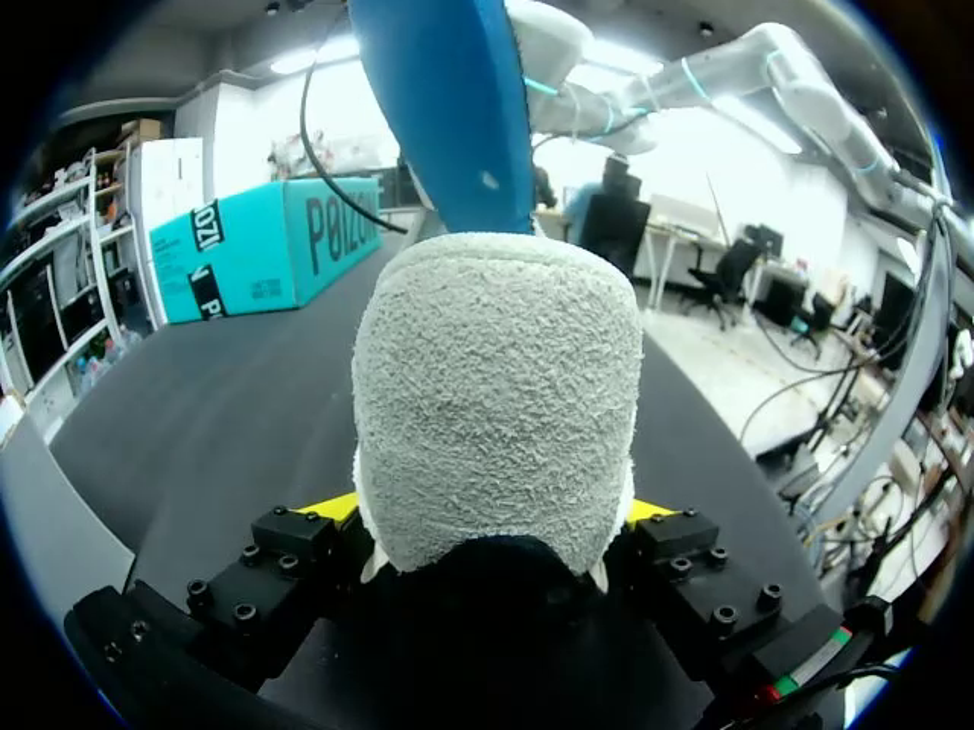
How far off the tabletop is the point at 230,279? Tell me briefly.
Its height is 52 millimetres.
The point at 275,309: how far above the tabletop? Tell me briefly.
Its height is 0 millimetres.
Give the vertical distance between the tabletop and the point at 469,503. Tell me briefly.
It's 71 millimetres up.
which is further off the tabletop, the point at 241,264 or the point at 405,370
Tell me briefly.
It's the point at 405,370.
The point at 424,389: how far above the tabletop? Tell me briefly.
It's 91 millimetres up.
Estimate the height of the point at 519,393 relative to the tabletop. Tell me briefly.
Its height is 92 millimetres.
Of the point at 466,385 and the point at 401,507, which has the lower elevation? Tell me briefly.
It's the point at 401,507.
